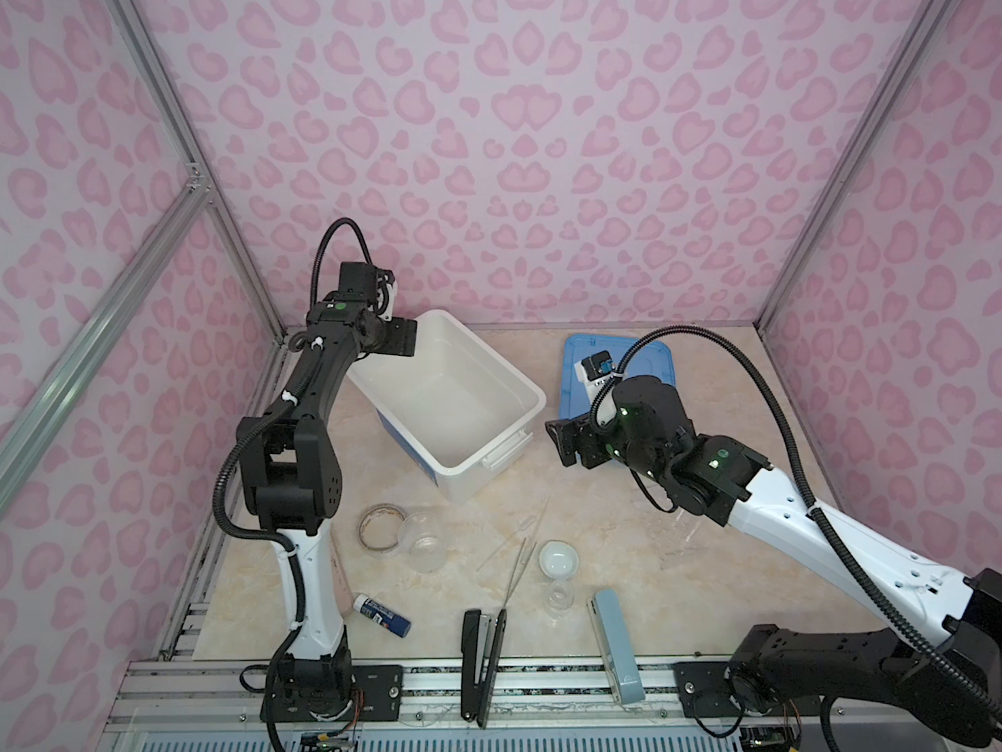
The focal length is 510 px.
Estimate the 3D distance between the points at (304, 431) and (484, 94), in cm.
65.5
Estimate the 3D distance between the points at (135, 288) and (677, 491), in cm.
78.8
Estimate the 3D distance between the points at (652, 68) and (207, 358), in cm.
97.0
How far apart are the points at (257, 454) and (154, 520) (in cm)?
43.7
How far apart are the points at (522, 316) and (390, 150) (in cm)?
48.9
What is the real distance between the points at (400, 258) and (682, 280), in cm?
64.4
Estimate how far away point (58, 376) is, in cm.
63.7
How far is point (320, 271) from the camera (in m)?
0.75
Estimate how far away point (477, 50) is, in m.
0.82
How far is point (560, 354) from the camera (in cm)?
117.3
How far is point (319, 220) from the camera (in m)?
1.04
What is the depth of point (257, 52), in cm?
81.5
